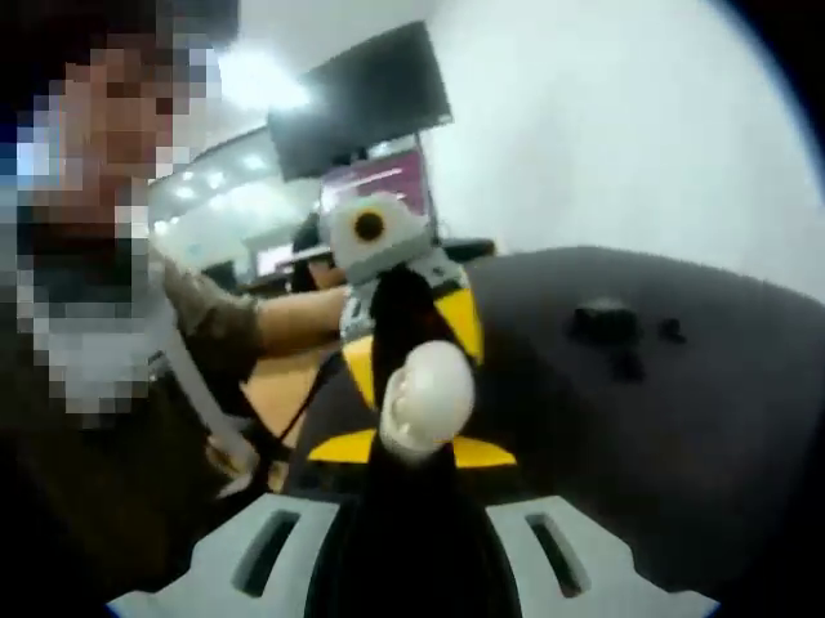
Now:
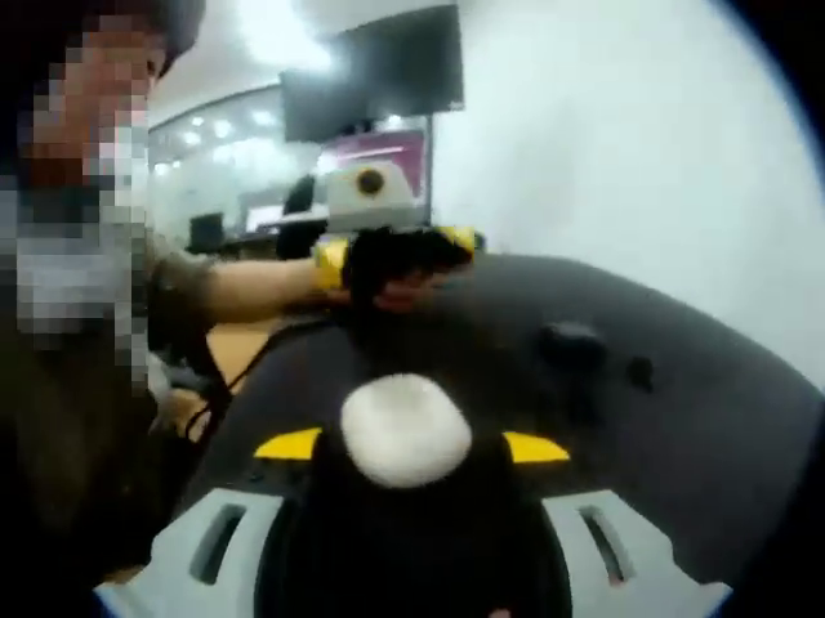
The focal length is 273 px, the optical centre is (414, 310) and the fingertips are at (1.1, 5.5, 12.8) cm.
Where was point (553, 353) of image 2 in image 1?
[592, 327]
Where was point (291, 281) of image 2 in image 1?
[333, 306]
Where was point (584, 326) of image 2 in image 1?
[614, 299]
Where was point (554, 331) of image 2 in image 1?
[589, 309]
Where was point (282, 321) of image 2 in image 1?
[327, 351]
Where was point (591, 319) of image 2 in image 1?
[618, 293]
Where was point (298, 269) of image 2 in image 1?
[336, 294]
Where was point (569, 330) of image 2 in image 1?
[602, 305]
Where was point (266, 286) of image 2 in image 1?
[312, 314]
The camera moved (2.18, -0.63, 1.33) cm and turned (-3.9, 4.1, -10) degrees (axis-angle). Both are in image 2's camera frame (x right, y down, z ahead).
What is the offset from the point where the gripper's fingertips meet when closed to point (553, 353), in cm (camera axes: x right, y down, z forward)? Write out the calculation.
Same point in image 1: (592, 327)
Lens distortion: too large to triangulate
Depth by eye ≈ 18.7 cm
Right of the camera ≈ 10.6 cm
Down from the camera ≈ 3.3 cm
Offset = (right, down, depth) − fingertips = (10.6, 3.3, 18.7) − (1.1, 5.5, 12.8) = (9.5, -2.2, 5.9) cm
Would the fingertips close on that exact spot? no
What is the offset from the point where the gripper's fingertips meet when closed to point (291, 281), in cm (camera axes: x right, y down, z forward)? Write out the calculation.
Same point in image 1: (333, 306)
Lens distortion: too large to triangulate
Depth by eye ≈ 29.5 cm
Right of the camera ≈ -14.3 cm
Down from the camera ≈ -3.4 cm
Offset = (right, down, depth) − fingertips = (-14.3, -3.4, 29.5) − (1.1, 5.5, 12.8) = (-15.4, -8.9, 16.7) cm
Would the fingertips close on that exact spot? no
